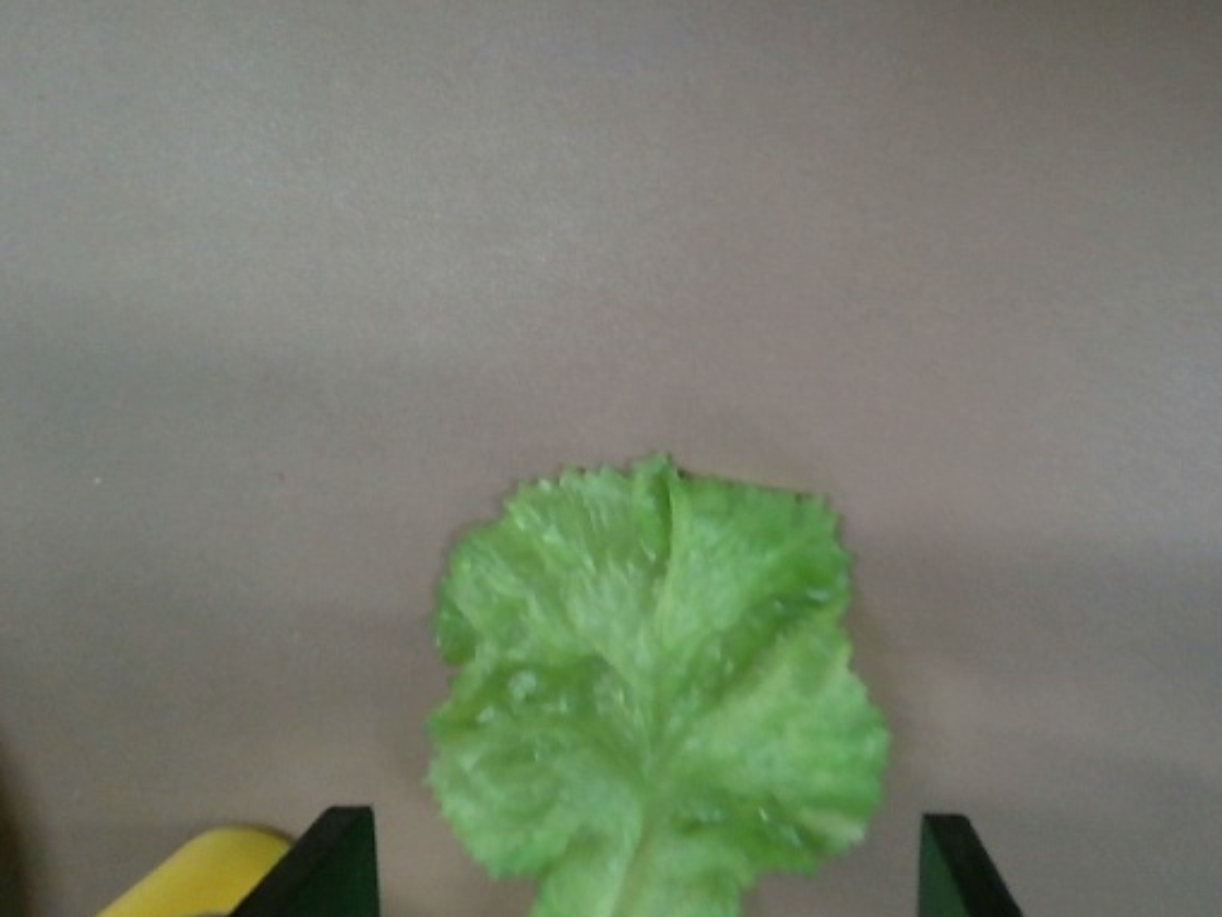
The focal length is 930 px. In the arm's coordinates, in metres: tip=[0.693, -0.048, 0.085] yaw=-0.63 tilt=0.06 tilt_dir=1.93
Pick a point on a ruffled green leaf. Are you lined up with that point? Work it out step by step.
Ruffled green leaf: at (659, 745)
Spot straight below the gripper: (687, 709)
Error right in the picture ≈ -0.007 m
Error up in the picture ≈ -0.009 m
Picture right, in the arm's axes = (cos(yaw), sin(yaw)) = (cos(-0.63), sin(-0.63)) = (0.808, -0.589)
Picture up, in the arm's axes = (-sin(yaw), cos(yaw)) = (0.589, 0.808)
Move = error right * picture right + error up * picture up = -0.007 * (0.808, -0.589) + (-0.009) * (0.589, 0.808) = (-0.011, -0.003) m
Goal = tip + move = (0.693, -0.048) + (-0.011, -0.003) = (0.682, -0.051) m
Length of the move = sqrt((-0.011)^2 + (-0.003)^2) = 0.011 m
Lined up (within 0.02 m)? 0.011 < 0.02, so yes
